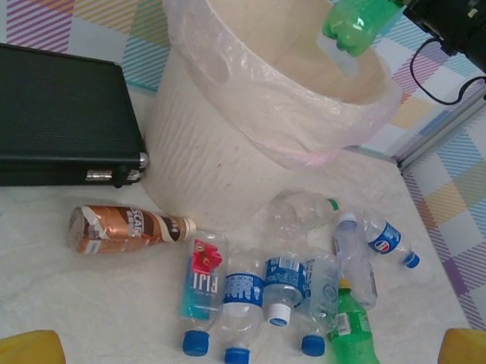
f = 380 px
**Question:** Someone behind the camera is looking at the blurred green yellow-capped bottle located at <358, 15>. Which way should they turn their head to see the brown bottle located at <128, 228>, left or right? Format: JSON
**Answer:** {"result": "left"}

**Question:** If the blurred green yellow-capped bottle located at <358, 15> is tapped gently on its left side as the camera sees it, so it shifts a bit, are the brown bottle located at <128, 228> and the blurred green yellow-capped bottle located at <358, 15> closer together or further apart afterwards? Format: JSON
**Answer:** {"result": "further apart"}

